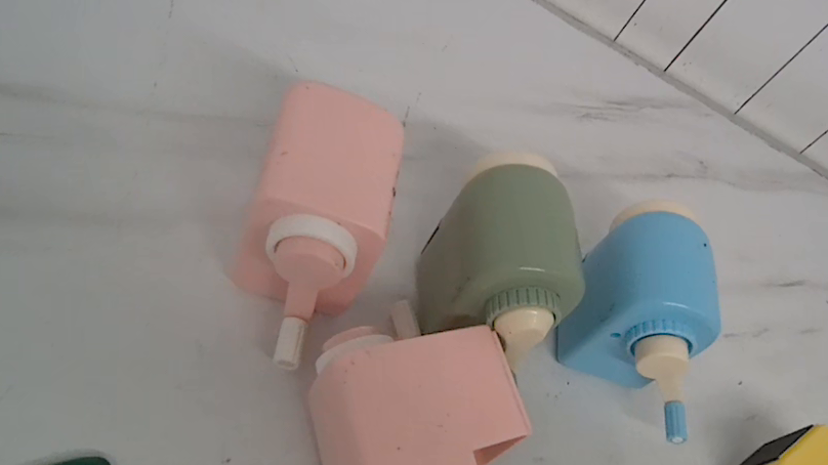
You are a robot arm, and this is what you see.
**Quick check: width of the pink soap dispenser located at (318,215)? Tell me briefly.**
5 cm, roughly.

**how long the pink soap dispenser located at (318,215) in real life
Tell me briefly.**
Around 11 cm, longest side.

